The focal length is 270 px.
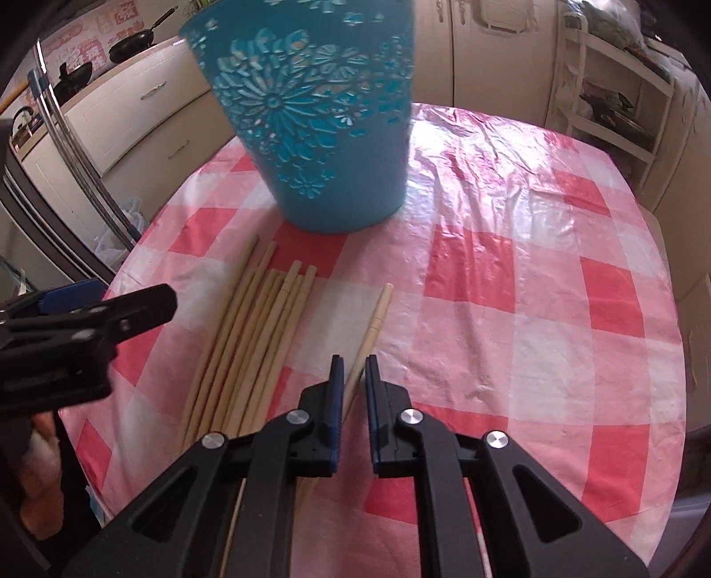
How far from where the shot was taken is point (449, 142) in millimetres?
225

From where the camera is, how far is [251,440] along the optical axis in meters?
0.07

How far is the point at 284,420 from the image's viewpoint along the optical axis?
76 millimetres

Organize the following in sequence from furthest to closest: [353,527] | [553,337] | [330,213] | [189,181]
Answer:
[189,181]
[330,213]
[553,337]
[353,527]

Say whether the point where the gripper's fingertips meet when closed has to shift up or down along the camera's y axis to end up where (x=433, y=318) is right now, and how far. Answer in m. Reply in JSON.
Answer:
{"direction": "up", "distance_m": 0.026}

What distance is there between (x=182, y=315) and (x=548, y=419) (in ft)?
0.76

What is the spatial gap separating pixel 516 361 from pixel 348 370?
8.5 centimetres

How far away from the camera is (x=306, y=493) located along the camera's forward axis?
101 mm

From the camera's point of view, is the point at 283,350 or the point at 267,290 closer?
the point at 283,350

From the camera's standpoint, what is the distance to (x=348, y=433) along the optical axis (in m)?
0.12

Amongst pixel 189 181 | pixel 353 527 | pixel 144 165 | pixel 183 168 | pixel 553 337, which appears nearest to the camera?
pixel 353 527

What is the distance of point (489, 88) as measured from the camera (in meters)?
0.68

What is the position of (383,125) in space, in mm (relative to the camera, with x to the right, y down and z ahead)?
(14, -87, 119)

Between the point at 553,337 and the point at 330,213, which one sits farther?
the point at 330,213

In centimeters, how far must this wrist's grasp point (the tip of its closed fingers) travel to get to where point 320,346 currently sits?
2.5

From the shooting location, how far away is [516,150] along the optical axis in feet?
0.69

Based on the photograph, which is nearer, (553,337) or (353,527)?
(353,527)

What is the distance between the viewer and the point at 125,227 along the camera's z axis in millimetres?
453

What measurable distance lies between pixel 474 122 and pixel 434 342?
26.8cm

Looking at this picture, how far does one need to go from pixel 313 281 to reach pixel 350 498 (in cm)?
12.0

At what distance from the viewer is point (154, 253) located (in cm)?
20.8

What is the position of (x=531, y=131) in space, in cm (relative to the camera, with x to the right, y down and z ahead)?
(20.8, -19.6, 22.8)

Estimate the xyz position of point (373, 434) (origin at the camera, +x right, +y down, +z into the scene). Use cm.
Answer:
(0.5, 4.2, 7.6)

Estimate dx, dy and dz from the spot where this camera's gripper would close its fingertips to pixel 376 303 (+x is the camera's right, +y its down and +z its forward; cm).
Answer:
(1.0, -3.4, 1.9)

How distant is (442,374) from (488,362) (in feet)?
0.08

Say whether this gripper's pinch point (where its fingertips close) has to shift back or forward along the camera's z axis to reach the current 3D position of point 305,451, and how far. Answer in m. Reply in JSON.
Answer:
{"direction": "back", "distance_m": 0.061}

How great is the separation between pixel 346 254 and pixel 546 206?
0.16m
